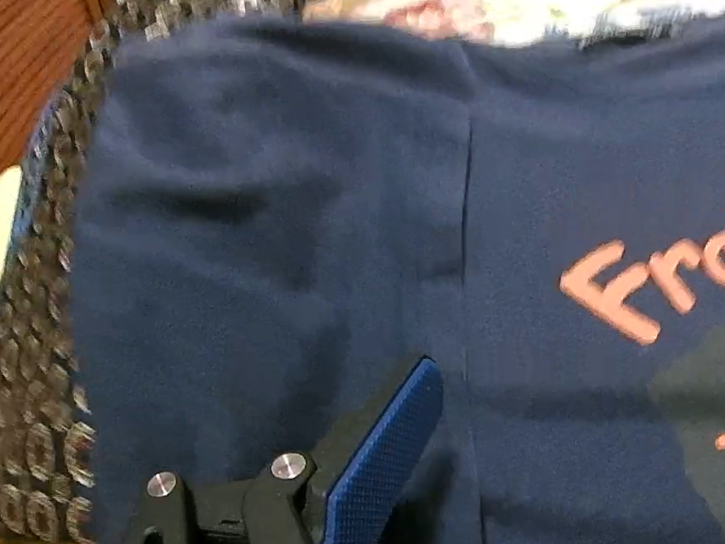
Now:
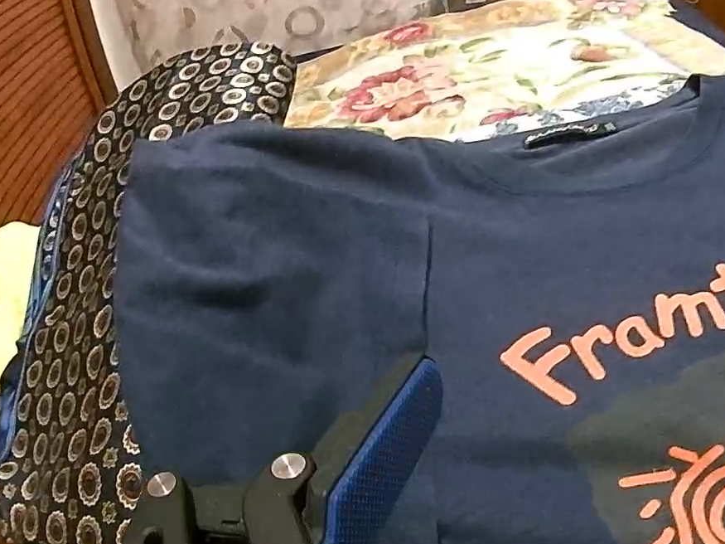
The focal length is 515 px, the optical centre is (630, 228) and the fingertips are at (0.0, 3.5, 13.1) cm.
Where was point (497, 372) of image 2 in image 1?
[558, 300]
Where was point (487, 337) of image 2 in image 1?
[544, 255]
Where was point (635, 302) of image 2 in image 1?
[724, 218]
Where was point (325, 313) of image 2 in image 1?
[337, 227]
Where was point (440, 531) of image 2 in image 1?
[484, 509]
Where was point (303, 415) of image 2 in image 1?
[305, 355]
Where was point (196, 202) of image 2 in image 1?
[182, 94]
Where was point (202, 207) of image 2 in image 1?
[188, 100]
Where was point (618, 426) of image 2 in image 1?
[714, 368]
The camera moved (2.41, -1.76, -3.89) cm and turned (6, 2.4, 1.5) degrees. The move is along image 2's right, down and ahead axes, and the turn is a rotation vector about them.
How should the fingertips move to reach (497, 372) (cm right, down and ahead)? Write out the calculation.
Same point in image 1: (558, 300)
Lens distortion: too large to triangulate
Depth: about 19.4 cm
Right of the camera: about -5.3 cm
Down from the camera: about 5.7 cm
Offset = (right, down, depth) - fingertips = (-5.3, 5.7, 19.4) - (0.0, 3.5, 13.1) = (-5.3, 2.2, 6.3) cm
Between the fingers? no
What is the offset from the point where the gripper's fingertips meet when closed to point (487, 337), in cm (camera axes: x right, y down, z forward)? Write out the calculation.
Same point in image 1: (544, 255)
Lens distortion: too large to triangulate
Depth: about 20.6 cm
Right of the camera: about -6.0 cm
Down from the camera: about 4.5 cm
Offset = (right, down, depth) - fingertips = (-6.0, 4.5, 20.6) - (0.0, 3.5, 13.1) = (-6.0, 1.0, 7.5) cm
Between the fingers? no
